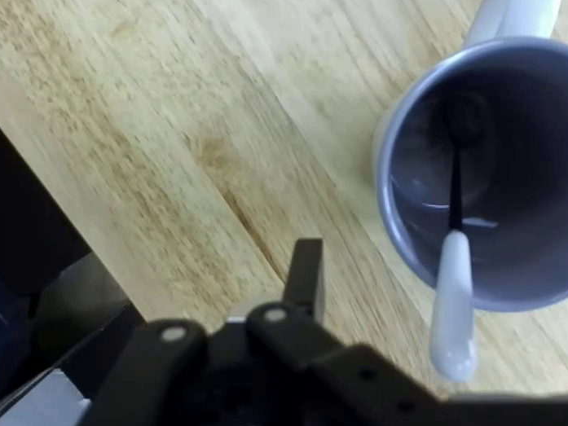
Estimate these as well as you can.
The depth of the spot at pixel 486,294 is 18cm.
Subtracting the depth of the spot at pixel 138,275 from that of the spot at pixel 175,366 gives -22cm.
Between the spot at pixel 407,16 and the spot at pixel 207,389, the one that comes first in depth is the spot at pixel 207,389.
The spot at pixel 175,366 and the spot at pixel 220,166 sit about 21cm from each other.
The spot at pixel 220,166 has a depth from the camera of 31cm.
